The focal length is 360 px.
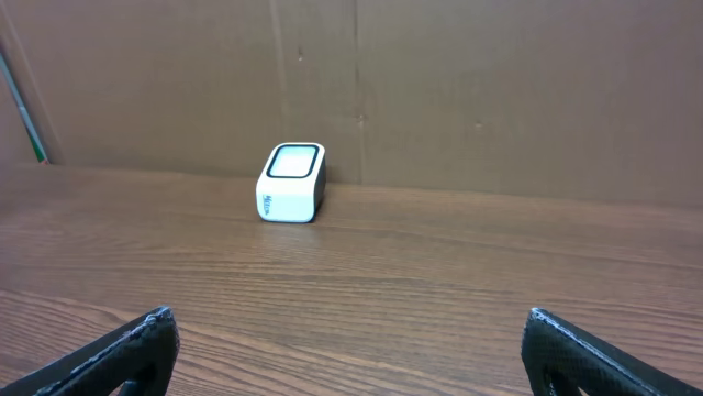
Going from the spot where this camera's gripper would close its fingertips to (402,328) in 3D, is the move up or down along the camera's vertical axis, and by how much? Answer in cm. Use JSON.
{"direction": "down", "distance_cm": 9.1}

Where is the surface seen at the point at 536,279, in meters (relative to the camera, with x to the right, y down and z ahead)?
(0.209, 0.093, 0.394)

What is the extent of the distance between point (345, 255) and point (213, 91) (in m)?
0.434

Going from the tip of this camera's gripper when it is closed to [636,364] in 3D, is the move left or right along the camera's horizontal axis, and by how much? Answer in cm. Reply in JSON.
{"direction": "right", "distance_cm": 5.2}

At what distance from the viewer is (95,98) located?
77.2 cm

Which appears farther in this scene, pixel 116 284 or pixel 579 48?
pixel 579 48

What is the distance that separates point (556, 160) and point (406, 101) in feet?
0.815

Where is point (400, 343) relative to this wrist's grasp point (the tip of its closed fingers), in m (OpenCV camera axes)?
(0.047, 0.099, 0.228)

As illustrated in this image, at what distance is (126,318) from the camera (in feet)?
1.200

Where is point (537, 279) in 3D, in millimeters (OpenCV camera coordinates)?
(210, 93, 394)

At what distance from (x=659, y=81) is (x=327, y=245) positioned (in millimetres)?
493

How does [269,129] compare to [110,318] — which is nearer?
[110,318]

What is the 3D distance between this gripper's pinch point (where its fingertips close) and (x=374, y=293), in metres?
0.301

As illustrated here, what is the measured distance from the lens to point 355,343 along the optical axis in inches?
12.78

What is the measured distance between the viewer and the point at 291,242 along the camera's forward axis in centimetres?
48.6

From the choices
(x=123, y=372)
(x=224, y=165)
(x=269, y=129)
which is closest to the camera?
(x=123, y=372)

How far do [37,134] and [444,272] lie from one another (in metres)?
1.019

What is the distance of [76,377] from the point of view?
0.061 m

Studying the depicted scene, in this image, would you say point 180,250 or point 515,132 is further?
point 515,132

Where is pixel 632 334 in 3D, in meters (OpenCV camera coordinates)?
(0.257, 0.125, 0.319)

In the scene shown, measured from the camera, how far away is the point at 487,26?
0.502m

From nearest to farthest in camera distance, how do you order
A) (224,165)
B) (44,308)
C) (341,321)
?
(341,321)
(44,308)
(224,165)

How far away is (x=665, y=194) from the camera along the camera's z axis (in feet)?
1.717

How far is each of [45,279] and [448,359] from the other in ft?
1.560

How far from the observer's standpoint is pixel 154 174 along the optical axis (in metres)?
0.762

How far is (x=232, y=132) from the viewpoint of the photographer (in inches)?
27.58

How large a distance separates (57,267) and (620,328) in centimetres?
64.0
